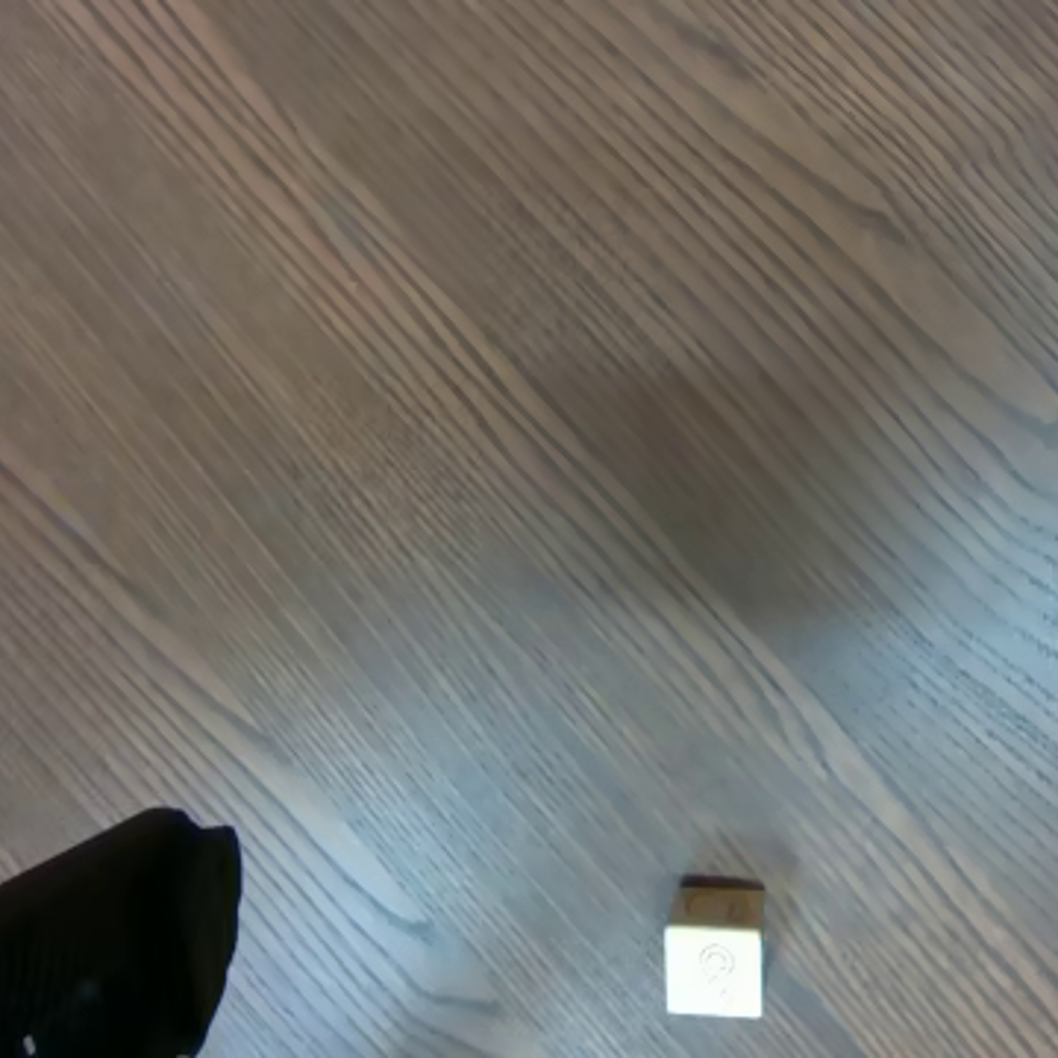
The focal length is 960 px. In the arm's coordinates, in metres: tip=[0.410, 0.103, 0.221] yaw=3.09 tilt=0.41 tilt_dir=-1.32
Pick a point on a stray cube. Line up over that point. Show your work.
Stray cube: at (712, 936)
Going straight down, the gripper lands at: (757, 590)
Offset right in the image ~ -0.010 m
Offset up in the image ~ -0.108 m
Image right, in the arm's axes = (cos(yaw), sin(yaw)) = (cos(3.09), sin(3.09)) = (-0.999, 0.052)
Image up, in the arm's axes = (-sin(yaw), cos(yaw)) = (-0.052, -0.999)
Move = offset right * image right + offset up * image up = -0.010 * (-0.999, 0.052) + (-0.108) * (-0.052, -0.999) = (0.016, 0.107) m
New position = tip + move = (0.410, 0.103) + (0.016, 0.107) = (0.426, 0.210) m
Distance to move = sqrt(0.016**2 + 0.107**2) = 0.108 m
Already lined up (within 0.02 m)? 0.108 >= 0.02, so no
